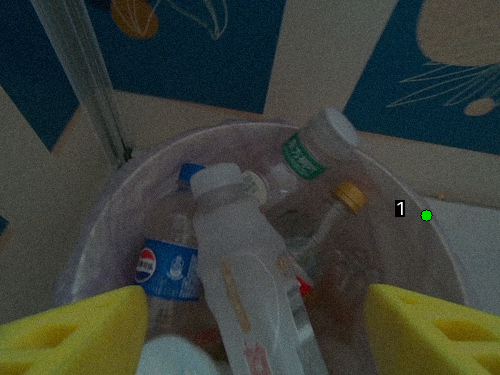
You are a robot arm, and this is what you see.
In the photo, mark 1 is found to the right of the gripper.
